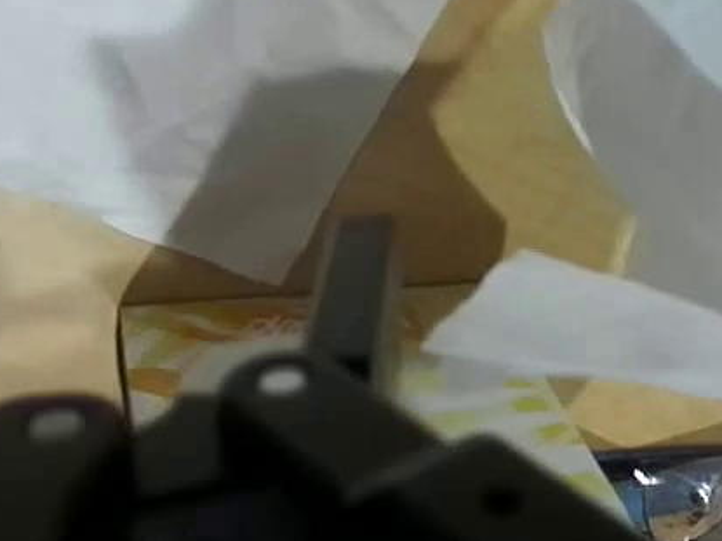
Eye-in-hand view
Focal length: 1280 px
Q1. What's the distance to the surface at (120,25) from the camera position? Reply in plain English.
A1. Depth: 32.7 cm.

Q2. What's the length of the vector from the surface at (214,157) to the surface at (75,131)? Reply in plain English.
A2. Roughly 3.7 cm in a straight line.

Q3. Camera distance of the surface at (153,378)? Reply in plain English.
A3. I'd estimate 34.6 cm.

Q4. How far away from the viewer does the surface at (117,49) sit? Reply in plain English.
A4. That's 33.0 cm.

